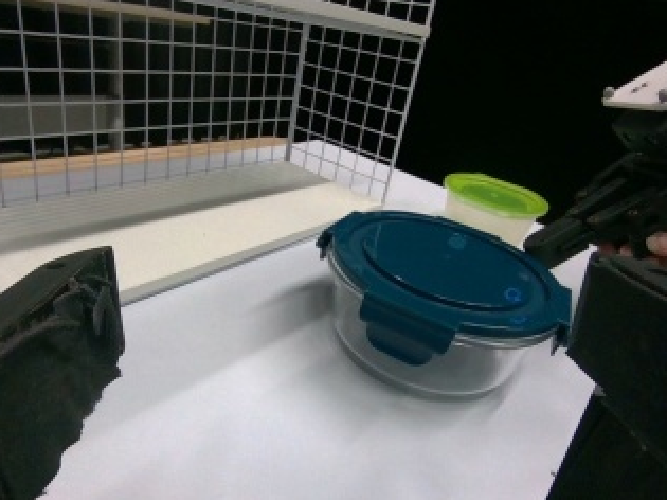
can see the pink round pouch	no
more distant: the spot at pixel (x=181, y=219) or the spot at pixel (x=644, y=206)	the spot at pixel (x=181, y=219)
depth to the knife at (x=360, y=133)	not in view
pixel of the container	(x=447, y=276)
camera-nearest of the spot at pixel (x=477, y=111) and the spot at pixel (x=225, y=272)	the spot at pixel (x=225, y=272)
